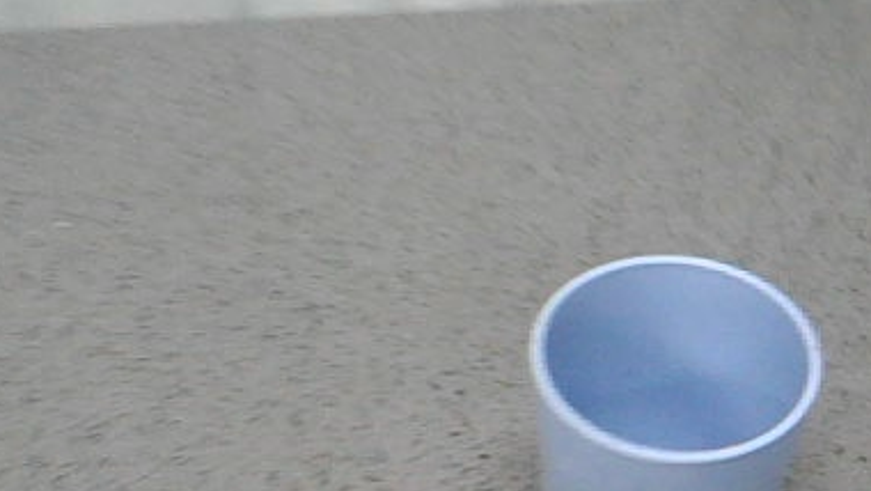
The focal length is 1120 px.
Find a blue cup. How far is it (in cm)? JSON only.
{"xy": [677, 368], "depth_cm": 35.7}
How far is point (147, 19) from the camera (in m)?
0.629
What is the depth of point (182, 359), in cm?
44.7
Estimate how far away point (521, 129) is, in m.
0.568
